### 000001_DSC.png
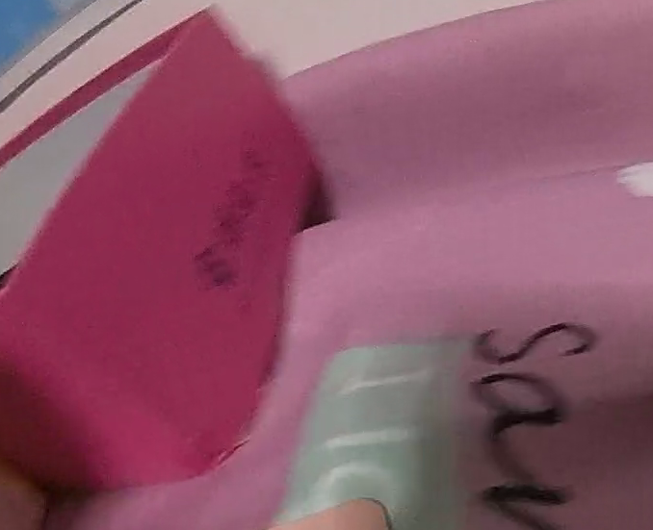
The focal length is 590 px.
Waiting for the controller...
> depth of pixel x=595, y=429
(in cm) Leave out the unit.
12.9
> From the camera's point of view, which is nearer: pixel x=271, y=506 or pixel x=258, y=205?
pixel x=271, y=506
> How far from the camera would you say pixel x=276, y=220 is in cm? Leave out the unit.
24.3
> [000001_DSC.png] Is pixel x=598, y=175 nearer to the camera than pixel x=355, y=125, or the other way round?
pixel x=598, y=175
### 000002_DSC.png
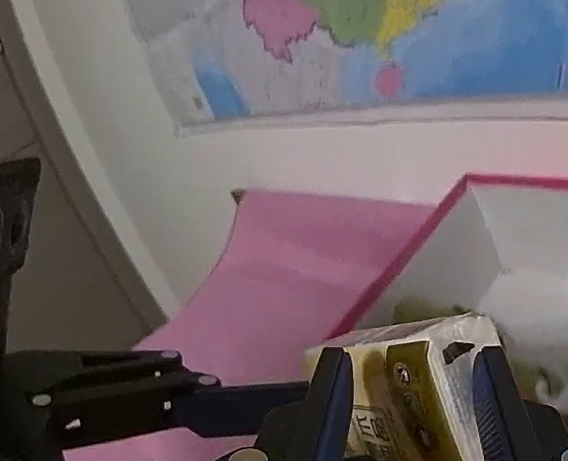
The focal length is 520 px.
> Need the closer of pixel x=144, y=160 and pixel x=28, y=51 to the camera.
pixel x=144, y=160
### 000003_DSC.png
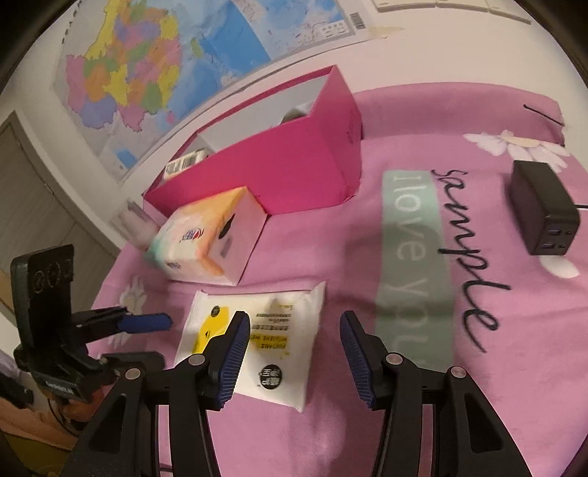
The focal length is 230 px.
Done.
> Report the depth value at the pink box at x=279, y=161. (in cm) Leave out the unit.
17.5
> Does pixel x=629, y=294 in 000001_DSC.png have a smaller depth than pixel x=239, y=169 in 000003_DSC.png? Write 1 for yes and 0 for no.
1
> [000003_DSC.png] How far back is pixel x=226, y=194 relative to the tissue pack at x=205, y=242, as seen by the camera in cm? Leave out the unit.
3.5
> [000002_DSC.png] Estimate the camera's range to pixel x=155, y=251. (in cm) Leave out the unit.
147.6
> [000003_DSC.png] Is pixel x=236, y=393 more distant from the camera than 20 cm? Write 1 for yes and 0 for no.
0
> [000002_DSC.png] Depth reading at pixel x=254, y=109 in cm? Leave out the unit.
61.9
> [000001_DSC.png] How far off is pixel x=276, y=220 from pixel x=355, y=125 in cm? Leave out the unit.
6.7
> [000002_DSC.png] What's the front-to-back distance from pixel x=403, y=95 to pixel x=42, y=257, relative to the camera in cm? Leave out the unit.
97.2
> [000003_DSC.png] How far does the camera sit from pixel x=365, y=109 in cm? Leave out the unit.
25.5
